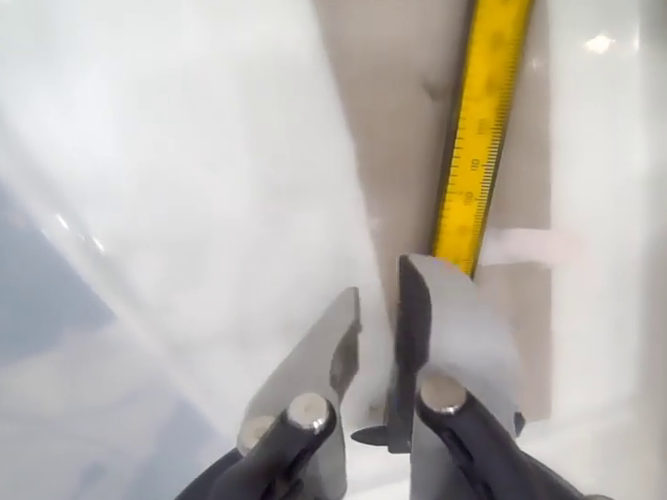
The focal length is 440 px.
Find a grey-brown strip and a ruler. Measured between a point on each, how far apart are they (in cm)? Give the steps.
Grey-brown strip: at (367, 15), depth: about 10.8 cm
Ruler: at (489, 61), depth: about 10.9 cm
Difference in the image plane: about 3.2 cm
Depth difference = 10.9 - 10.8 = 0.1 cm
Distance = sqrt(difference in the image plane^2 + depth difference^2) = sqrt(3.2^2 + 0.1^2) = 3.2 cm
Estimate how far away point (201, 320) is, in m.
0.15
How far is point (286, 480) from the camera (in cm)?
7.8
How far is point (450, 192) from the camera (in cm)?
13.0
